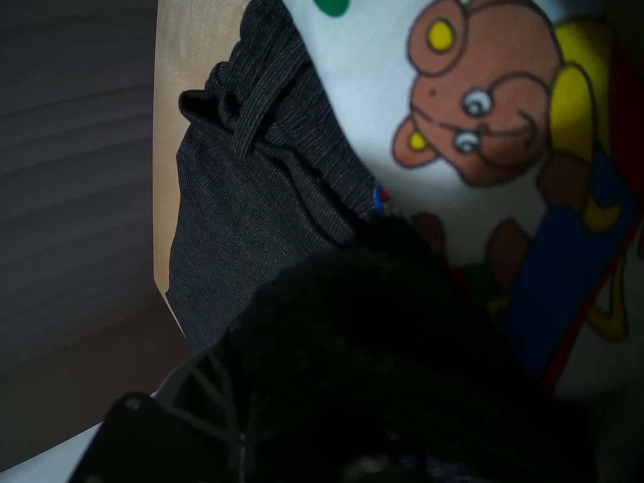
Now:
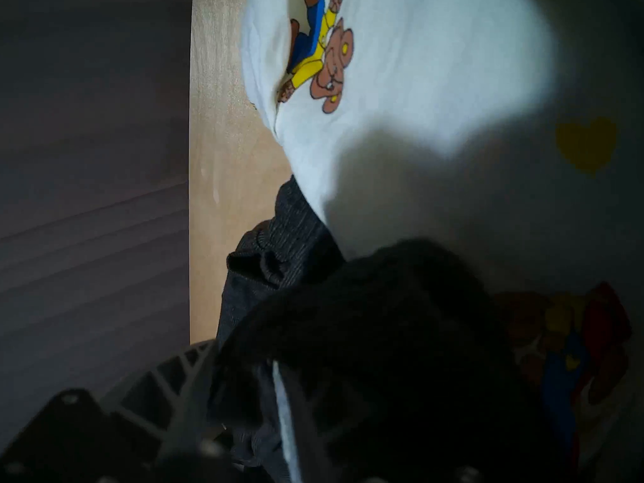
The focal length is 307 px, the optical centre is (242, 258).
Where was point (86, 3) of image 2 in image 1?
out of view
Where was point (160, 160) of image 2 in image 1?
[141, 52]
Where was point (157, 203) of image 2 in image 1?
[135, 101]
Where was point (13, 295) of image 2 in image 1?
out of view
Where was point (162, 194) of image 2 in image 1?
[140, 91]
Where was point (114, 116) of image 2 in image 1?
out of view
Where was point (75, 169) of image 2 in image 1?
[48, 53]
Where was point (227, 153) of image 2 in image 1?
out of view
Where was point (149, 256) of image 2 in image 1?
[123, 160]
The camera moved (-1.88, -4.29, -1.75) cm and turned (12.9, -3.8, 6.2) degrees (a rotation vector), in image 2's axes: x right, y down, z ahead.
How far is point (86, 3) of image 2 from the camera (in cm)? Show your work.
Match in image 1: out of view, so can't triangulate
Estimated depth ~ 49.1 cm
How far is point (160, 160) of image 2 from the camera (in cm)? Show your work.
Match in image 1: (141, 52)
Lens distortion: too large to triangulate
Estimated depth ~ 83.0 cm
